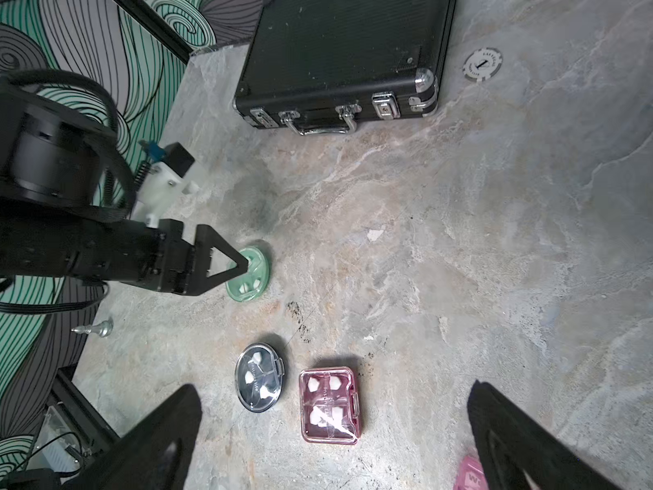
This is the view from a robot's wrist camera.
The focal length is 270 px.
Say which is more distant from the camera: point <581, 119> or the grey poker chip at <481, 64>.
the grey poker chip at <481, 64>

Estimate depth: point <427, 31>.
30.2 centimetres

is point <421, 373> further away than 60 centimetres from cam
no

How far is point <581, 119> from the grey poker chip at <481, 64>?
12.2 centimetres

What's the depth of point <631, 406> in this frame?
21.2 centimetres

